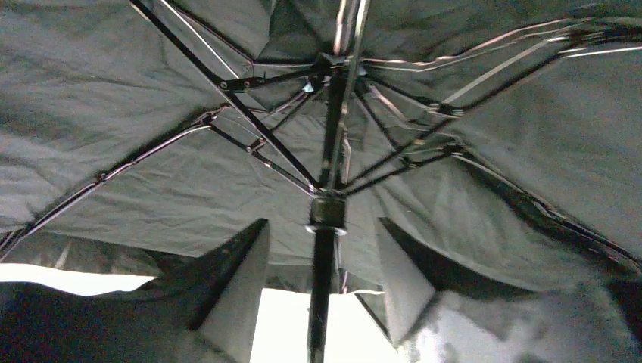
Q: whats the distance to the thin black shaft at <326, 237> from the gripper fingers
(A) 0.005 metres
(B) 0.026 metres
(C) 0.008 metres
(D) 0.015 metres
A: B
